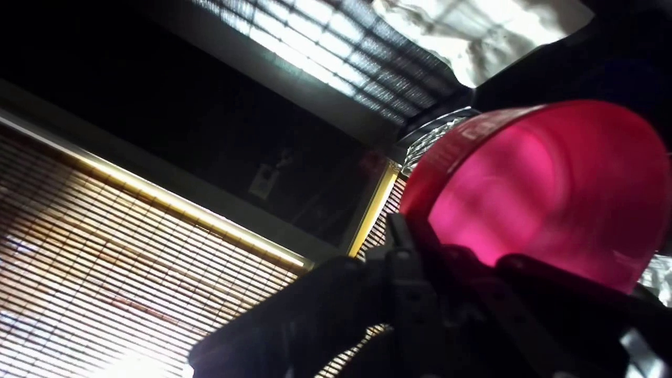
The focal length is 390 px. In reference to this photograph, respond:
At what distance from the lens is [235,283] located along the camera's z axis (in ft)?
4.224

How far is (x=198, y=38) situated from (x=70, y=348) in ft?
3.258

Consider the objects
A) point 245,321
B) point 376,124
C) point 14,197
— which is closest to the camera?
point 245,321

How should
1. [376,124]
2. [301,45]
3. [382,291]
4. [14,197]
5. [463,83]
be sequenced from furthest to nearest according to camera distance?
[14,197]
[376,124]
[301,45]
[463,83]
[382,291]

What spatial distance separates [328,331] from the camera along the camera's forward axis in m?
0.122

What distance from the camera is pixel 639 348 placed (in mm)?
93

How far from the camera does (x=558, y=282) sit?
0.110m

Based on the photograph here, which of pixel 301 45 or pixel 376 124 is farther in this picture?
pixel 376 124

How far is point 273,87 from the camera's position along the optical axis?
799 mm

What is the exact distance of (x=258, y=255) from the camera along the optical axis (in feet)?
4.315

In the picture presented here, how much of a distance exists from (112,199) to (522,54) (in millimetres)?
1200

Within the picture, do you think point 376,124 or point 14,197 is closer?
point 376,124

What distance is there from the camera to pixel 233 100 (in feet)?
4.033

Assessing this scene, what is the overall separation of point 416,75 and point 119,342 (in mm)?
1174

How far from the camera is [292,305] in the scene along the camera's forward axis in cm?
10.1

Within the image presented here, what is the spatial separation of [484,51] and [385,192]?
2.661 ft

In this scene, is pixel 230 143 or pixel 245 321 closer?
pixel 245 321

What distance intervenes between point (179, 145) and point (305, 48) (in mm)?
744

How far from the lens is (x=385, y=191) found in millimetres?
1229

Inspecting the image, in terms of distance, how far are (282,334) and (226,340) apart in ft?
0.042

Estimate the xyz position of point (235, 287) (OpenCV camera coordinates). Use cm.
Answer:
(-34.3, 31.9, 128.7)

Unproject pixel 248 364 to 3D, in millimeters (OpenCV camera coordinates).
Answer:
(-20, 37, 83)

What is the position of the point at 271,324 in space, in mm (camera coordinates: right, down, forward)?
(-16, 32, 93)
